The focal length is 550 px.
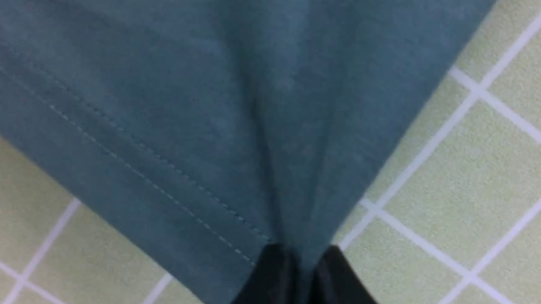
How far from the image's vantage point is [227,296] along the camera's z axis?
0.169 metres

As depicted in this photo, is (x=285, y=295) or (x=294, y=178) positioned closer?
(x=285, y=295)

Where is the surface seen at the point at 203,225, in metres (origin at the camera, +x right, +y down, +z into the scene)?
(-0.020, 0.022, 0.168)

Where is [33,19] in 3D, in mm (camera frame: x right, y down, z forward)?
(-69, -38, 163)

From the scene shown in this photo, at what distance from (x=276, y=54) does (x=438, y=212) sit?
0.247 ft

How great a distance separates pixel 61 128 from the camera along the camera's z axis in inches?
6.66

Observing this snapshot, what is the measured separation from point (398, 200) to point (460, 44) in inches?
2.09

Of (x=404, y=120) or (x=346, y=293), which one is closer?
(x=346, y=293)

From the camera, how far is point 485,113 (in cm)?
17.0

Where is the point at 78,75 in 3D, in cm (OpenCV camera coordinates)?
(-5.7, -2.3, 16.6)

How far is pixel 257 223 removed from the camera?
16.6cm

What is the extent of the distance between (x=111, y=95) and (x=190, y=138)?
0.087 feet

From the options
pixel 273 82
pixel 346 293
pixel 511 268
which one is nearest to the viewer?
pixel 346 293

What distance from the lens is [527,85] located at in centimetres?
16.7

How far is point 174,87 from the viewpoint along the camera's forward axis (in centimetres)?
16.5

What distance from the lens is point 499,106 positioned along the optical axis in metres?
0.169

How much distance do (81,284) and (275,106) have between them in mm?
97

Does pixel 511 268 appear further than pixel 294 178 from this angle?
Yes

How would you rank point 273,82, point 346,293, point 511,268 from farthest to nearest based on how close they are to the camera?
point 511,268 → point 273,82 → point 346,293

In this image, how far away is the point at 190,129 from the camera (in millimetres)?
167

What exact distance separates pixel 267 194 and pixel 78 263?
0.076 m

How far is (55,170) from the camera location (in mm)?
173

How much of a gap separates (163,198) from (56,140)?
0.037 m
